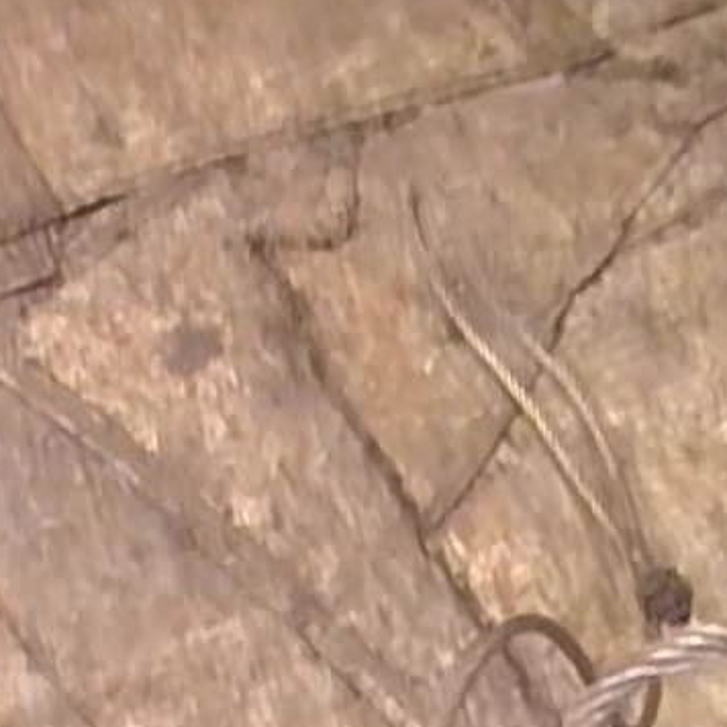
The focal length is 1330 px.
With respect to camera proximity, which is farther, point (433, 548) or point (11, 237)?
point (11, 237)

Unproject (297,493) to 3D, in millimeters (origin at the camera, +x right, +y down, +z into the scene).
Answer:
(-49, 95, 971)

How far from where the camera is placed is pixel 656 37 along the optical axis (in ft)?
4.188

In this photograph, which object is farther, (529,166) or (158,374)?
(529,166)

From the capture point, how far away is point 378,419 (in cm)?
100.4

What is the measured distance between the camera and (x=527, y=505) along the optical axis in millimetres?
969

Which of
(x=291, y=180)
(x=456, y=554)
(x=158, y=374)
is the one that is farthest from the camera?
(x=291, y=180)

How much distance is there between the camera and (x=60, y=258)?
1101 mm

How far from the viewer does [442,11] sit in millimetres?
1307

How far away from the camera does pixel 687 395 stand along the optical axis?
3.396ft

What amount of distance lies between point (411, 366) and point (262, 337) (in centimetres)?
12.1

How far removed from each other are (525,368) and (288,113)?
331 mm

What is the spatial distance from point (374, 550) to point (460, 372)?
0.172 metres

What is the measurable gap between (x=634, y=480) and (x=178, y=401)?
0.350m

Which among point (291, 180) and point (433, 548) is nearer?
point (433, 548)

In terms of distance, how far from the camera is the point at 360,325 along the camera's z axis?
3.482 feet

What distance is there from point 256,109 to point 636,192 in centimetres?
33.8

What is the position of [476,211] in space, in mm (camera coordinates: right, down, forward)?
(95, -128, 1149)

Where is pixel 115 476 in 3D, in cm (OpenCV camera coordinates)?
(-18.5, 8.4, 97.9)

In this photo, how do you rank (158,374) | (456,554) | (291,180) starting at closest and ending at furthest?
(456,554) < (158,374) < (291,180)

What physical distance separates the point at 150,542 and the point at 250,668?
0.376 ft

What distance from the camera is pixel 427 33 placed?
1.292 m

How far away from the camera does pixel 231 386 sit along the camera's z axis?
103.6 cm
